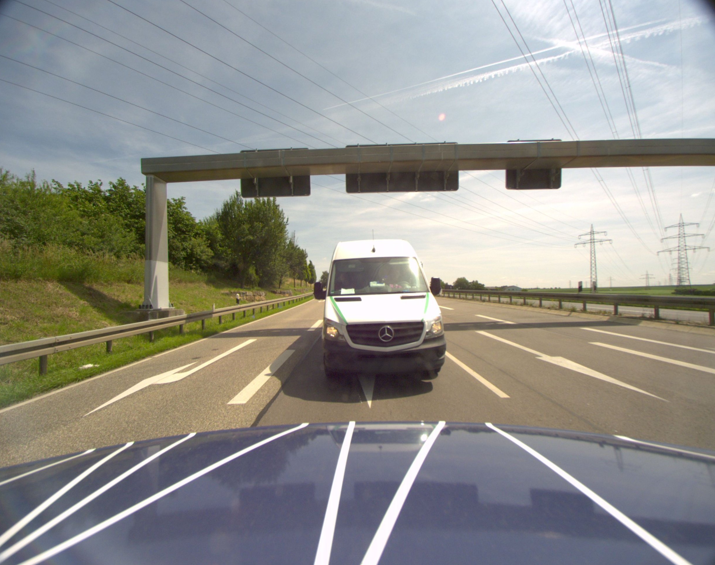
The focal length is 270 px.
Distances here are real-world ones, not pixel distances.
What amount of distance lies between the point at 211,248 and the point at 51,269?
42.4ft

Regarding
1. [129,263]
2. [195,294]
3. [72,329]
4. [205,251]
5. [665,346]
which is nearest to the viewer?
[665,346]

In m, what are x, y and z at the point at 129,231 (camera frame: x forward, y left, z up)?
(15.19, 13.22, 2.94)

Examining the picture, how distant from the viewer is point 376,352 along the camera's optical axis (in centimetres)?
348

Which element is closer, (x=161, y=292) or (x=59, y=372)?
(x=59, y=372)

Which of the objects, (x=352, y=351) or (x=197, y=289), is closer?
(x=352, y=351)

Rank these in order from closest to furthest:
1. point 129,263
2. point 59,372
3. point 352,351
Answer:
point 352,351, point 59,372, point 129,263

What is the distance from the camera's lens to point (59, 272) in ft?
30.8

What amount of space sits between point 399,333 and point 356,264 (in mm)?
1931

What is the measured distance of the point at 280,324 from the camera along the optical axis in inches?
491

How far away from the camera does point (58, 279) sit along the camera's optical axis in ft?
29.7

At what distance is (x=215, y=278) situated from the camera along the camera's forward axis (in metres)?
21.0

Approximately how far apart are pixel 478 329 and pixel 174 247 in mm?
17813

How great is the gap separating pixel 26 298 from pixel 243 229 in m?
12.7

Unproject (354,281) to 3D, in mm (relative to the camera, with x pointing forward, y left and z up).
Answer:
(5842, 63, 14)

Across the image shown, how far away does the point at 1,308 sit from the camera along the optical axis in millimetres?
6734

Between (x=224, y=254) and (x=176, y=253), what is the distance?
7.47m

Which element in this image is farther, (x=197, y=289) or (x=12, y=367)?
(x=197, y=289)

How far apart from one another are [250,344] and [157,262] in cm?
577

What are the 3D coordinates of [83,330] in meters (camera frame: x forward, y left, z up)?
(7.57, 8.01, -1.42)

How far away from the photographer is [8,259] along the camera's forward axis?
8.21m

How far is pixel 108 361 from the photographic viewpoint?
6.12m

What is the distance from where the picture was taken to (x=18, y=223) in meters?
8.87
